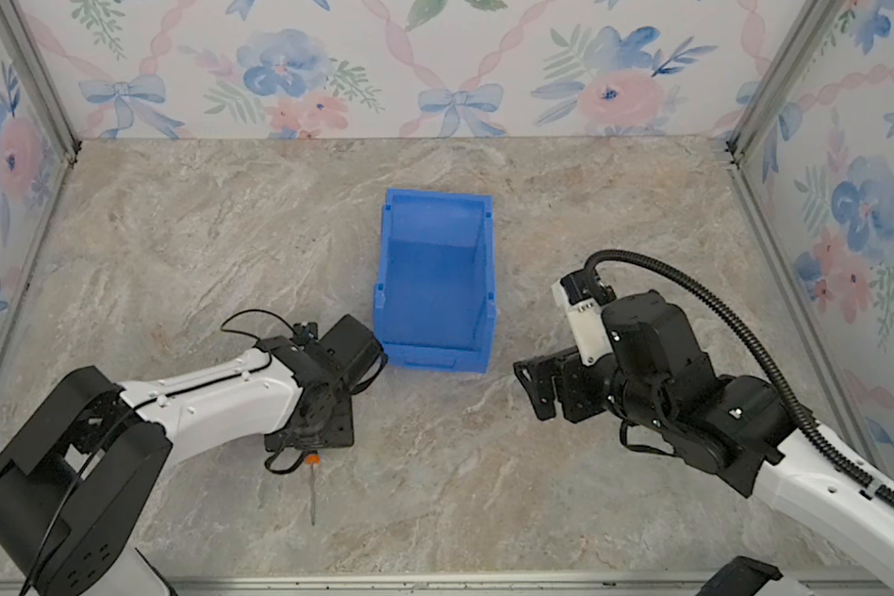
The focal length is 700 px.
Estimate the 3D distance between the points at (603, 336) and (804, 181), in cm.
68.1
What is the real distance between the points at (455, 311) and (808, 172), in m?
0.586
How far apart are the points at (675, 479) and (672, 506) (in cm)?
3.6
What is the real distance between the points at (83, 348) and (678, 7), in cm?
99.7
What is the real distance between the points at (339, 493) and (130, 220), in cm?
54.7
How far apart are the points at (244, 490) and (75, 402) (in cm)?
43.8
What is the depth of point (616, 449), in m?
0.893
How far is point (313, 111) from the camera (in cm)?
120.8
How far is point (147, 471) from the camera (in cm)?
45.9
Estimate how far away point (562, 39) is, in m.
1.102
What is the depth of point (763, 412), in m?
0.550
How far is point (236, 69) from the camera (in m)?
1.144
